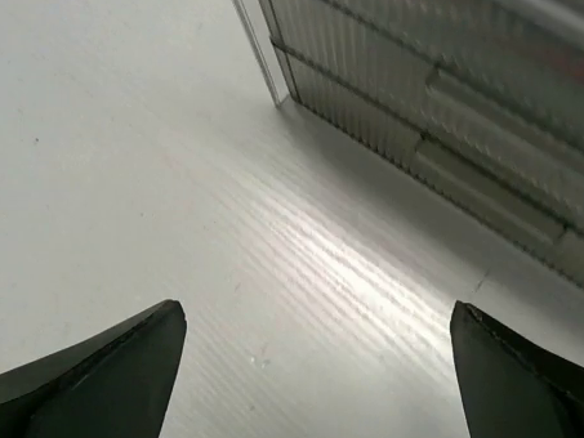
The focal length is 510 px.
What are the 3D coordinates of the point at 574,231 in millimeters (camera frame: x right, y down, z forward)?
(111, 4, 189)

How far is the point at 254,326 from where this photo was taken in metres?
0.256

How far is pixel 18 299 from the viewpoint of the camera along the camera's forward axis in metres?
0.283

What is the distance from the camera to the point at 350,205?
0.875 feet

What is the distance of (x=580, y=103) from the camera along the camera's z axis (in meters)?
0.130

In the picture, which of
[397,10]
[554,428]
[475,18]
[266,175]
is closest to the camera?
[554,428]

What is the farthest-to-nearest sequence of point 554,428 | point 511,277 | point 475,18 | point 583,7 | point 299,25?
point 511,277, point 299,25, point 475,18, point 583,7, point 554,428

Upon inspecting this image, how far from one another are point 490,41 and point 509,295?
144 mm

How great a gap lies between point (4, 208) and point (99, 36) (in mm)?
118

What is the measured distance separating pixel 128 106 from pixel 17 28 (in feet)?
0.322

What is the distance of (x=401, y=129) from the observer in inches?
8.79

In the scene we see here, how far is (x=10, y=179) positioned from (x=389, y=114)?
0.223 metres

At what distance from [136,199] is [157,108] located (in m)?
0.056

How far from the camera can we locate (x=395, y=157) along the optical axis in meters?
0.257

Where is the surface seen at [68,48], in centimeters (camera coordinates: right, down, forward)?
(-13.5, -10.4, 32.9)

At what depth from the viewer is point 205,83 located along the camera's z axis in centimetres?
30.5

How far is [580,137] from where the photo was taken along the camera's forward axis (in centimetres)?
14.1

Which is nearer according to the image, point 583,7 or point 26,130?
point 583,7

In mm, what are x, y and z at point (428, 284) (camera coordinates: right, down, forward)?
(69, 33, 247)

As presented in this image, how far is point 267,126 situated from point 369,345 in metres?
0.133

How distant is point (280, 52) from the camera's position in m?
0.242

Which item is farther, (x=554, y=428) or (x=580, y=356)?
(x=580, y=356)

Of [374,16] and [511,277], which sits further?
[511,277]
